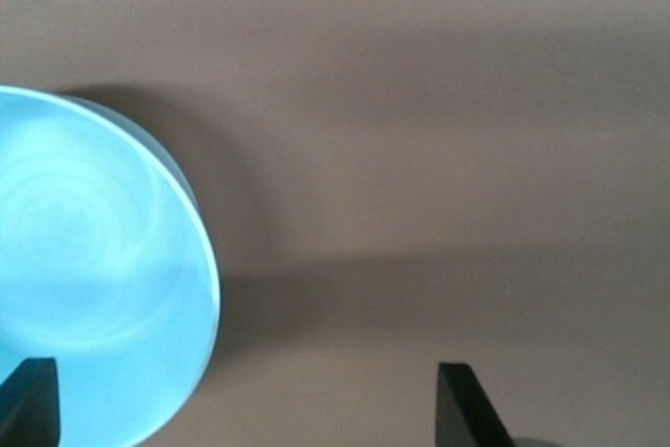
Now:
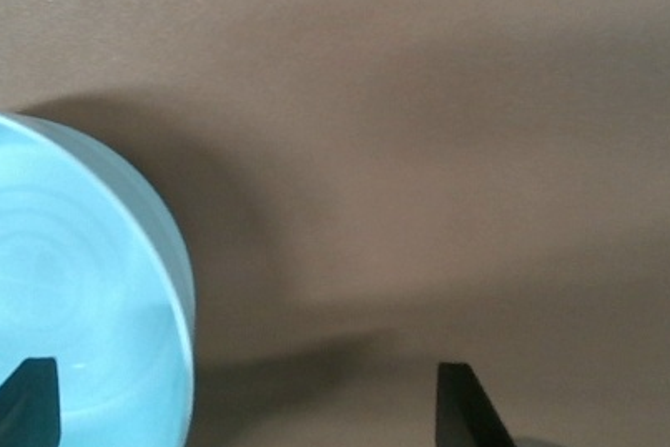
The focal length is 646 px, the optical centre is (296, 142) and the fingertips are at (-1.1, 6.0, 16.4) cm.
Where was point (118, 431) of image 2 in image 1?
[126, 359]
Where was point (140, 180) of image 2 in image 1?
[166, 157]
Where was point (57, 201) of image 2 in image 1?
[88, 167]
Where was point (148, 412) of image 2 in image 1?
[153, 347]
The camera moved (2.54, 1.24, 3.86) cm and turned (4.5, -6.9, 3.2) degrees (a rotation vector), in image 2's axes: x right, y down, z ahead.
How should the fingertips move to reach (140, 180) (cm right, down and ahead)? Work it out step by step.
Same point in image 1: (166, 157)
Lens distortion: small
Corrected for the turn = (166, 157) rotated by (-4.5, 6.9, -3.2) degrees = (247, 212)
Disparity in x = 247 - 140 = 107 px
Pixels from centre = 247 - 296 = -49 px
Depth = (focal length * move right - pixels from centre * move ahead) / disparity = (646 * 2.54 - (-49) * 3.86) / 107 = (1640.84 - (-189.14)) / 107 = 1829.98 / 107 = 17.1 cm
Right of the camera = (x - centre x) * depth / focal length = (140 - 296) * 17.1 / 646 = -4.1 cm
Down from the camera = (y - centre y) * depth / focal length = (180 - 142) * 17.1 / 646 = 1.0 cm
From the fingertips = (right, down, depth) - fingertips = (-4.1, 1.0, 17.1) - (-1.1, 6.0, 16.4) = (-3.0, -5.0, 0.7) cm
Between the fingers? no
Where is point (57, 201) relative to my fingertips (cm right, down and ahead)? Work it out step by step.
Same point in image 1: (88, 167)
Lens distortion: small
Corrected for the turn = (88, 167) rotated by (-4.5, 6.9, -3.2) degrees = (173, 226)
Disparity in x = 173 - 57 = 116 px
Pixels from centre = 173 - 296 = -123 px
Depth = (focal length * move right - pixels from centre * move ahead) / disparity = (646 * 2.54 - (-123) * 3.86) / 116 = (1640.84 - (-474.78)) / 116 = 2115.62 / 116 = 18.2 cm
Right of the camera = (x - centre x) * depth / focal length = (57 - 296) * 18.2 / 646 = -6.7 cm
Down from the camera = (y - centre y) * depth / focal length = (201 - 142) * 18.2 / 646 = 1.7 cm
From the fingertips = (right, down, depth) - fingertips = (-6.7, 1.7, 18.2) - (-1.1, 6.0, 16.4) = (-5.6, -4.3, 1.8) cm
Between the fingers? no
